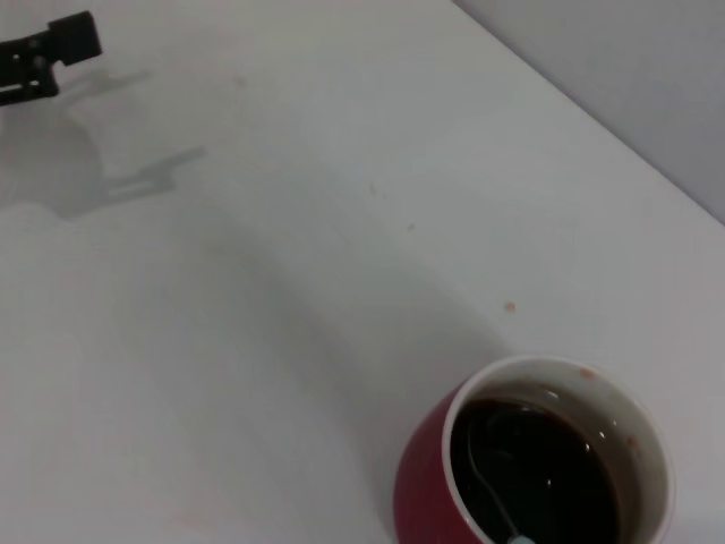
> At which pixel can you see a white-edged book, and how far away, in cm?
I can't see the white-edged book here.
> Any dark liquid in view? (yes/no)
Yes
> How do the spot at pixel (x=143, y=117) and the spot at pixel (x=429, y=504) compare, which is closer to the camera? Reply in plain English.
The spot at pixel (x=429, y=504) is in front.
> What distance is the spot at pixel (x=369, y=185) from the camera at? Reply in plain English.
Close to 39.1cm.
